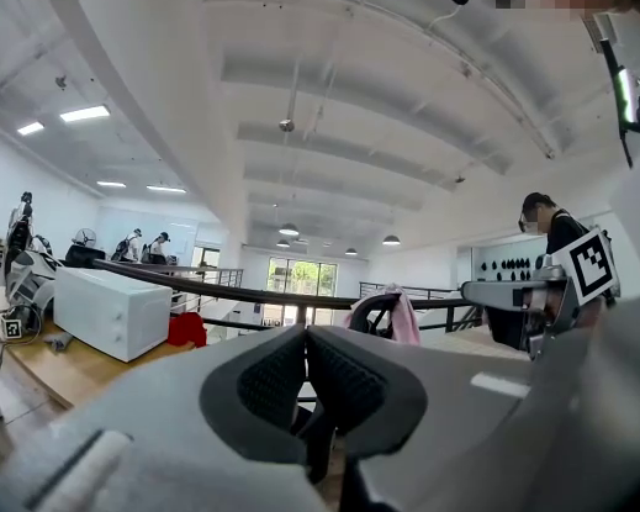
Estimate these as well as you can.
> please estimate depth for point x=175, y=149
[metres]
1.456 metres
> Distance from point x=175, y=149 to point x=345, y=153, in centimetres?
328.9 centimetres
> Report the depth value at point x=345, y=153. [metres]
3.697 metres
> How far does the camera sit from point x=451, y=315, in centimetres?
160.5 centimetres
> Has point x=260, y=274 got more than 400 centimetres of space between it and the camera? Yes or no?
yes
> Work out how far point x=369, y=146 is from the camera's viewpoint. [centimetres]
347.8 centimetres
